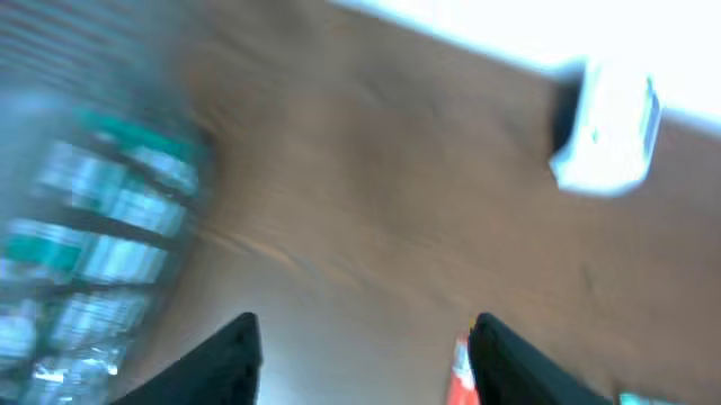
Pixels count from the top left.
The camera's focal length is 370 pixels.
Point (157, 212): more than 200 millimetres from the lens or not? yep
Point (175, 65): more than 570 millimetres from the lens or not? nope
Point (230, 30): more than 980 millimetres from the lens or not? nope
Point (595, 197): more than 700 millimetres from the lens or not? nope
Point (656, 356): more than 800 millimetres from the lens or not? nope
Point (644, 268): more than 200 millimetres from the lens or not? yep
